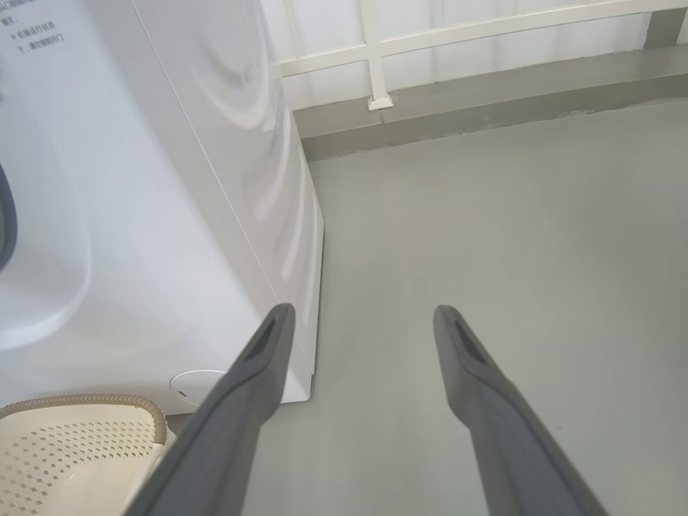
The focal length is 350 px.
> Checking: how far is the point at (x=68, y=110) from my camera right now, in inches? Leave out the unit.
9
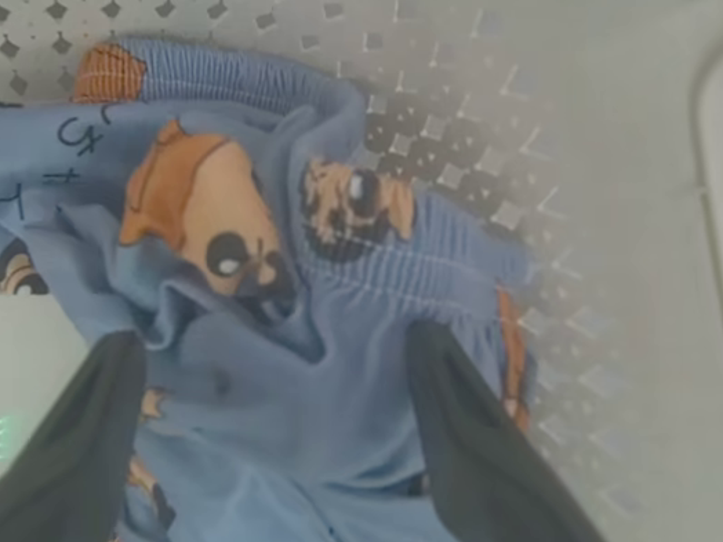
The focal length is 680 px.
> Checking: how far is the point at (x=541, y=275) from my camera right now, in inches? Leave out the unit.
6
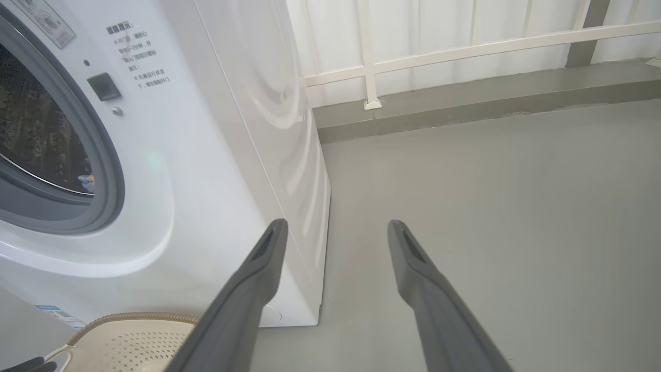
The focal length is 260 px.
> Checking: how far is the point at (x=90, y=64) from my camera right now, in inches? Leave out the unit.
8
